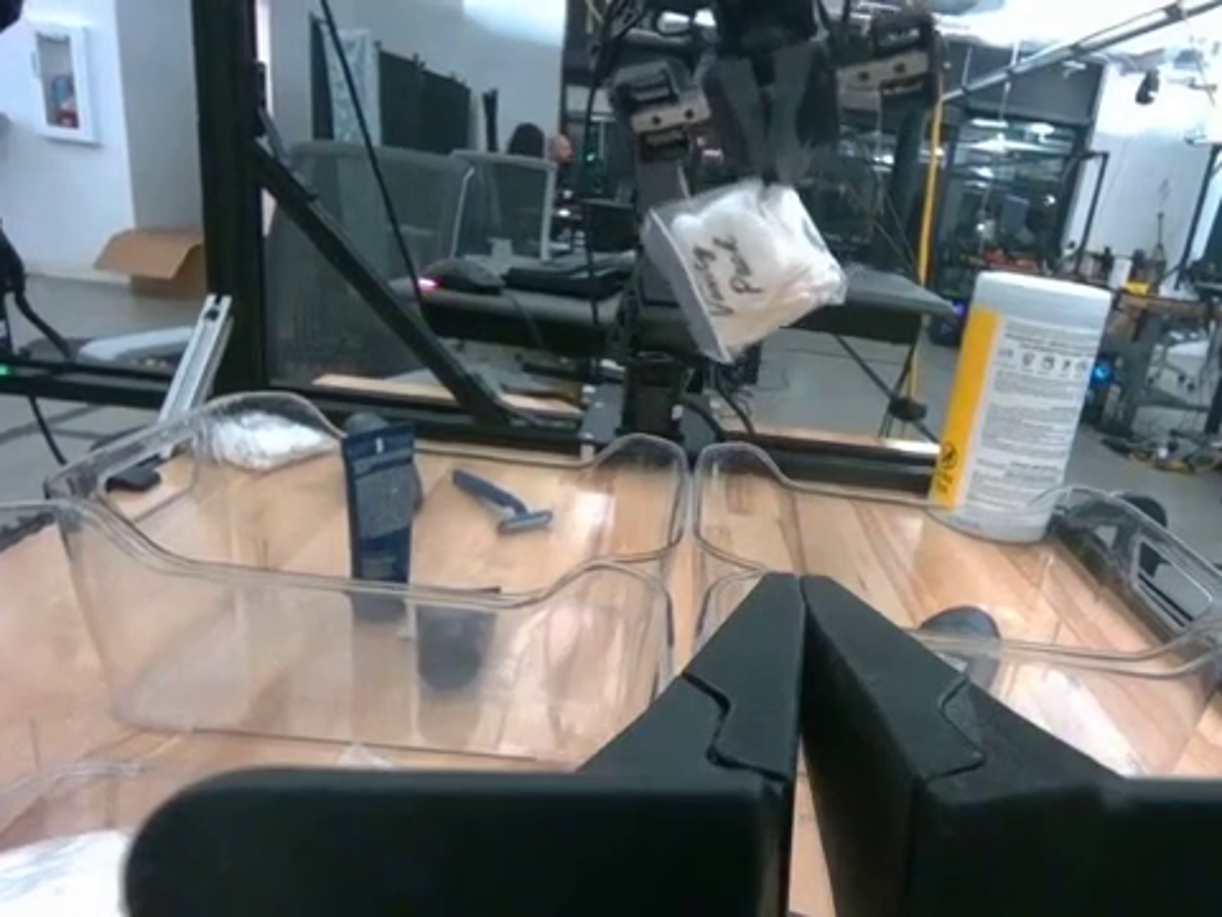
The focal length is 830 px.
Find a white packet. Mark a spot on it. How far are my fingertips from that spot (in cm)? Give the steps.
Where the fingertips would meet: pixel (812, 608), depth ≈ 10.9 cm
White packet: pixel (734, 245), depth ≈ 45.2 cm
Forward = object depth − fingertip depth = 45.2 − 10.9 = 34.3 cm
Right of the fingertips ≈ -1.0 cm
Down from the fingertips ≈ -14.0 cm
Distance = √(forward² + right² + down²) = √(34.3² + (-1.0)² + (-14.0)²) = 37.1 cm
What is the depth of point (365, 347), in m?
0.893
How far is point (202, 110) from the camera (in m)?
0.653
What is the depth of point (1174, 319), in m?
4.569
